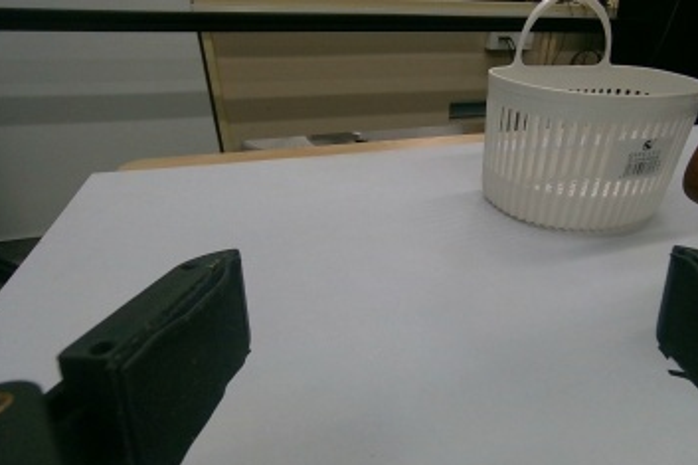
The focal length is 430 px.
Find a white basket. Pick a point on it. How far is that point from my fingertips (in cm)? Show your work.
Where the fingertips would meet: at (444, 266), depth: about 11.4 cm
White basket: at (590, 123), depth: about 27.5 cm
Ahead = object depth - fingertip depth = 27.5 - 11.4 = 16.1 cm
Right of the fingertips: about 10.7 cm
Down from the fingertips: about -8.1 cm
Straight-line distance = sqrt(ahead^2 + right^2 + down^2) = sqrt(16.1^2 + 10.7^2 + (-8.1)^2) = 21.0 cm
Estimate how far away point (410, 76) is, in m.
1.490
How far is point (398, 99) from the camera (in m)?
1.521
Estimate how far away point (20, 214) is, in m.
1.229
